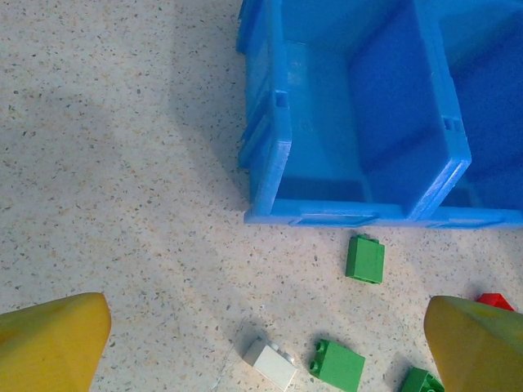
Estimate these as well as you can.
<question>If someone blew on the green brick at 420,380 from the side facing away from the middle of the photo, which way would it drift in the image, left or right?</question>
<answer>left</answer>
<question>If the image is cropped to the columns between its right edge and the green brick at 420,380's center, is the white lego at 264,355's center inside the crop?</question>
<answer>no</answer>
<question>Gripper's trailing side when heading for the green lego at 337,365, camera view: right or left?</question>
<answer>left</answer>
